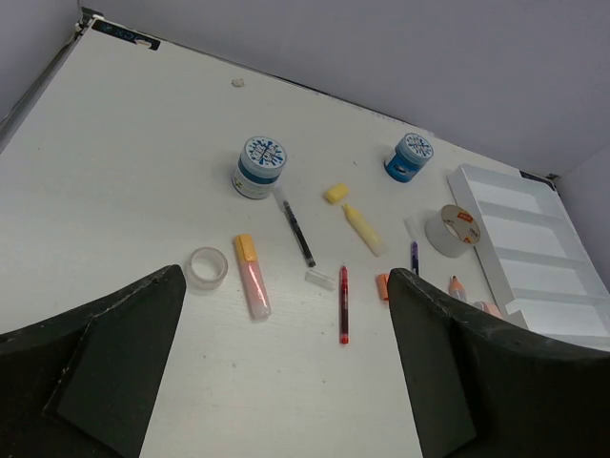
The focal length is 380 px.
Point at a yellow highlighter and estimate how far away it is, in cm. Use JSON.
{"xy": [356, 219], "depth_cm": 61.1}
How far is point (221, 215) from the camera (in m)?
0.533
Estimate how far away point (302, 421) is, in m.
0.423
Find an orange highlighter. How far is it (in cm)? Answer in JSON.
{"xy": [254, 290], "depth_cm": 47.5}
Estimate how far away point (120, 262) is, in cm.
44.3
